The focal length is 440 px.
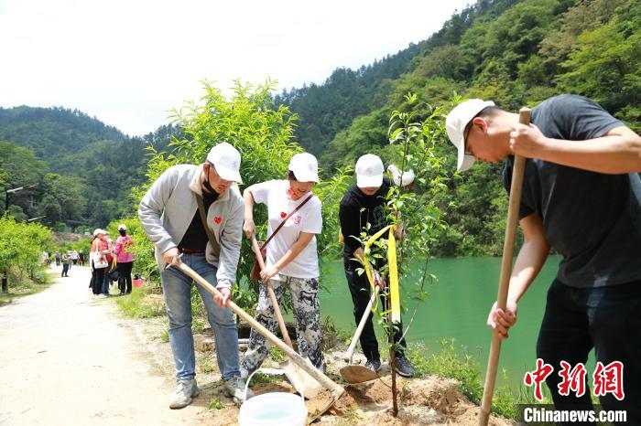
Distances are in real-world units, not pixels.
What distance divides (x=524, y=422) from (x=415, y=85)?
5500cm

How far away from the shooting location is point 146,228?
3578mm

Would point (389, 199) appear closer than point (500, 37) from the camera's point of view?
Yes

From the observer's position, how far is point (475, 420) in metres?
3.29

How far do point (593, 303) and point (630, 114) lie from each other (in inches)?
1089

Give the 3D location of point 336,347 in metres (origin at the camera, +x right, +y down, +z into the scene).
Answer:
(0.21, 1.74, 5.65)

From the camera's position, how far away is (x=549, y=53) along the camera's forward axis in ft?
119

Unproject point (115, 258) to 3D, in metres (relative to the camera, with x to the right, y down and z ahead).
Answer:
(-5.65, 1.25, 12.12)

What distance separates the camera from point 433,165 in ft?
10.7

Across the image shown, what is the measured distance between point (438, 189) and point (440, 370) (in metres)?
2.08

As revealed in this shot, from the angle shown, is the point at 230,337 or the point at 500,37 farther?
the point at 500,37

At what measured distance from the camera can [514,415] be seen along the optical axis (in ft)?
11.9

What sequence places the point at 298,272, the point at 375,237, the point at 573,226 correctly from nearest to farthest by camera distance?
the point at 573,226
the point at 375,237
the point at 298,272

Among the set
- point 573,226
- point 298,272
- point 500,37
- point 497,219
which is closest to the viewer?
point 573,226

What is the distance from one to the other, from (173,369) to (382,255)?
2.62 meters

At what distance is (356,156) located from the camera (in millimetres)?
50219

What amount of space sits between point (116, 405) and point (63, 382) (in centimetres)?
93

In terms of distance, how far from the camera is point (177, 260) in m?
3.53

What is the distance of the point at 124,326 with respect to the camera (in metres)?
6.91

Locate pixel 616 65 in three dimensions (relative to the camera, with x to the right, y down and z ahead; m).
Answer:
(17.83, -8.90, 26.42)

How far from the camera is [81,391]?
3.91 m

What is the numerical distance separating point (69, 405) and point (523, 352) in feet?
21.5

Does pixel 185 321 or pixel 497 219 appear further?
pixel 497 219
